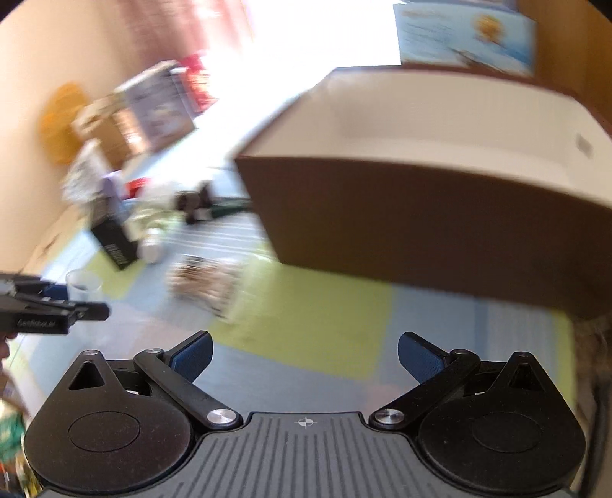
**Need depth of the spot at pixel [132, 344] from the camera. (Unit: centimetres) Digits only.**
27.0

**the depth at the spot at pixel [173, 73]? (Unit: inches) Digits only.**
19.2

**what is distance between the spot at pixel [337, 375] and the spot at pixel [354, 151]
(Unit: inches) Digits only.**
12.0

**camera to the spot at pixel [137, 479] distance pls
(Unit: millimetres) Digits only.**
34

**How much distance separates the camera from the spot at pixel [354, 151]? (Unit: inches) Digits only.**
15.1

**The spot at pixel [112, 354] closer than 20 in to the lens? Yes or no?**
Yes.

